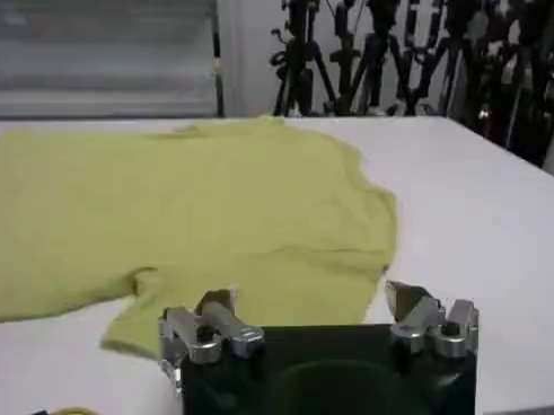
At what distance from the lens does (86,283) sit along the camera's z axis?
287 millimetres

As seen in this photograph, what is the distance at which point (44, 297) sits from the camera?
274mm

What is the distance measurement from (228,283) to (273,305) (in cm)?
4.1

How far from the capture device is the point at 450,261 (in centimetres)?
30.4

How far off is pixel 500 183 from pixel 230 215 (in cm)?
33.1

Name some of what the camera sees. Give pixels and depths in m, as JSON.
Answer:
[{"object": "shirt", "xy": [168, 215], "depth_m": 0.375}]

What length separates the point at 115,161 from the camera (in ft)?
1.661

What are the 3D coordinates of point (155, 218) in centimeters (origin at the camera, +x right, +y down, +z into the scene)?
(-11.8, 1.1, 37.3)

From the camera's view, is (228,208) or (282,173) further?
(282,173)

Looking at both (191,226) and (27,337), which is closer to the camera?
(27,337)

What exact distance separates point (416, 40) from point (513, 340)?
142.9 centimetres

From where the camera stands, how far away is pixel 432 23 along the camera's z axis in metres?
1.331

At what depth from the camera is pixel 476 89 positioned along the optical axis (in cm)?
114.2

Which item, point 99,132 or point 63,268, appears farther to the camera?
point 99,132

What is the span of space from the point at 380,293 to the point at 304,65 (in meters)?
0.944

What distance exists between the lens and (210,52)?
139.1 cm

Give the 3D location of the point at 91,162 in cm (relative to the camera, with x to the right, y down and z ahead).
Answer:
(-23.8, -5.7, 50.3)

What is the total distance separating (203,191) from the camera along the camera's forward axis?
1.389 ft
